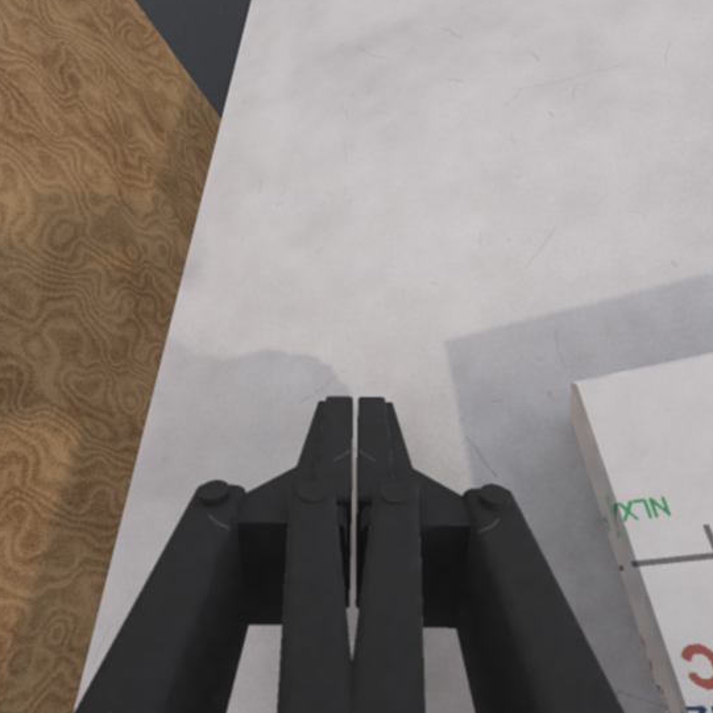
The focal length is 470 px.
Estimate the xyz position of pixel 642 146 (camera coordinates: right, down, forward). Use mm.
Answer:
(78, -57, 128)

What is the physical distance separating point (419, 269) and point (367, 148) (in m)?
0.060

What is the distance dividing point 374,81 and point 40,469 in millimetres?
408

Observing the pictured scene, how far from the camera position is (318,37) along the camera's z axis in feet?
0.696

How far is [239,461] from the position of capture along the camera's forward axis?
5.22 inches

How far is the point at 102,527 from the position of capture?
450 mm

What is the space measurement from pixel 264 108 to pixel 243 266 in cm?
8.5

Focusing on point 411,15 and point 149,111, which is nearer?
point 411,15

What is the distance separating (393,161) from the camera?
0.161 metres

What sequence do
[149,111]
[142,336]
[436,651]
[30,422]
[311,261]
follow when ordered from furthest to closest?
[149,111], [142,336], [30,422], [311,261], [436,651]

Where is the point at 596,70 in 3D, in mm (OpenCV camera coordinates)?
(74, -88, 145)

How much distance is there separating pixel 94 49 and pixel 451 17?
0.498 metres

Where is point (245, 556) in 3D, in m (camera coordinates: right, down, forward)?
(-0.017, 0.031, 0.072)

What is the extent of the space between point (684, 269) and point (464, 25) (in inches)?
5.11

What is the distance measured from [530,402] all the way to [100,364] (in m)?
0.466

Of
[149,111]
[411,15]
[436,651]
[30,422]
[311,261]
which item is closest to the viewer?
[436,651]

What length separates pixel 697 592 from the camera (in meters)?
0.069

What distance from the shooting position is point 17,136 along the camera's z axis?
415 mm

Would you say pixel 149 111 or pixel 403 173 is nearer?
pixel 403 173

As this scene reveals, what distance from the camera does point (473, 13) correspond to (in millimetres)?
178

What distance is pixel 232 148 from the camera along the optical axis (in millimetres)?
200

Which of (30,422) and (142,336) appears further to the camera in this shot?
(142,336)

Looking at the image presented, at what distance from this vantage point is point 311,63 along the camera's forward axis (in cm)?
20.5
